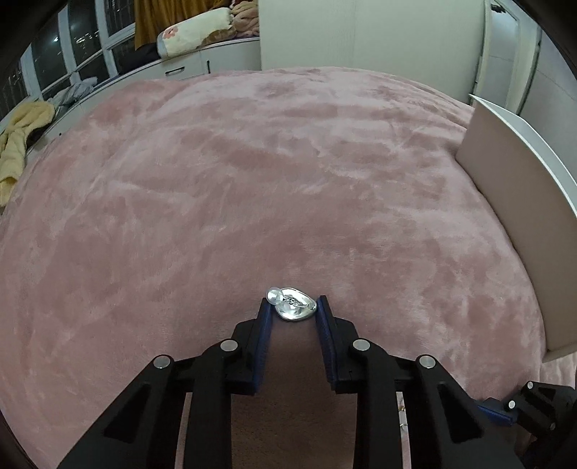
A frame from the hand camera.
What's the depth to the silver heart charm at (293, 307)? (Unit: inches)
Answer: 4.8 inches
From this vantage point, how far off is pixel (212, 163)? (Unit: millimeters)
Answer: 186 millimeters
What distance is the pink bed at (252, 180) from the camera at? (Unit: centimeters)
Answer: 17.7 centimeters
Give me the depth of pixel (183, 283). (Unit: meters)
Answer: 0.129 meters
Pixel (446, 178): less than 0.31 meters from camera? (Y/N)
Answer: Y
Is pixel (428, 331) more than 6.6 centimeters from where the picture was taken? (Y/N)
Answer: Y
